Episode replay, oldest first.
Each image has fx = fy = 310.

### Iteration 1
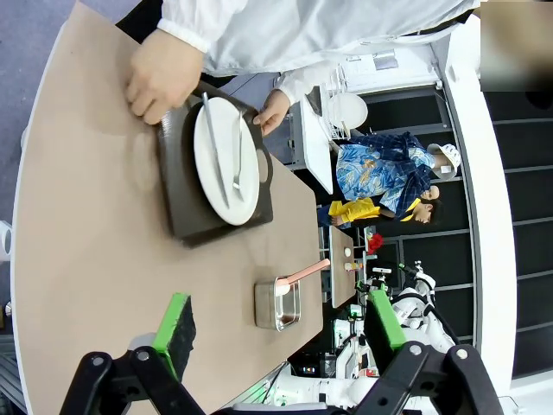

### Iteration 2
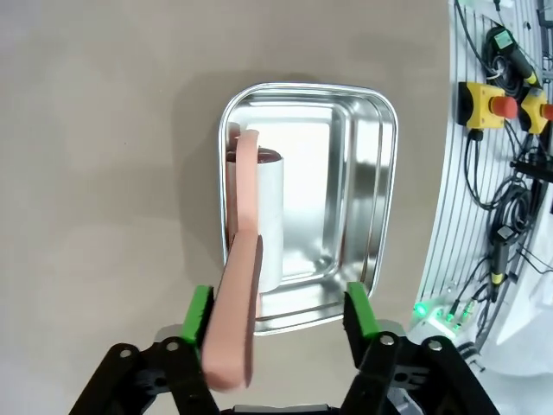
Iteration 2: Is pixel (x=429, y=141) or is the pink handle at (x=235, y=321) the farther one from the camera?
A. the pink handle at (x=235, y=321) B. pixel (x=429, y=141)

B

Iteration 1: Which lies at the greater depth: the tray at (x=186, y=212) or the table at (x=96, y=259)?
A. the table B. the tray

B

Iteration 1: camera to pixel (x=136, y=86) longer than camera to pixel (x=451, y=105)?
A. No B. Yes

A

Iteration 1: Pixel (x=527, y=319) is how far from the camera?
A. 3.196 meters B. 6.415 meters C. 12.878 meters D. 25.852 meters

A

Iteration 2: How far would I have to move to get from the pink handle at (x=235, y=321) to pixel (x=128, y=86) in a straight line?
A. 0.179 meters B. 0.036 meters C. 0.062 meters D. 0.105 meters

A

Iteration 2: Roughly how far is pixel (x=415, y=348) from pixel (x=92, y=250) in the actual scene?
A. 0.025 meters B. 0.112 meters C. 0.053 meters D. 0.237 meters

D

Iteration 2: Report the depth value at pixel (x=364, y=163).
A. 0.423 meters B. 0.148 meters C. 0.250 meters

C

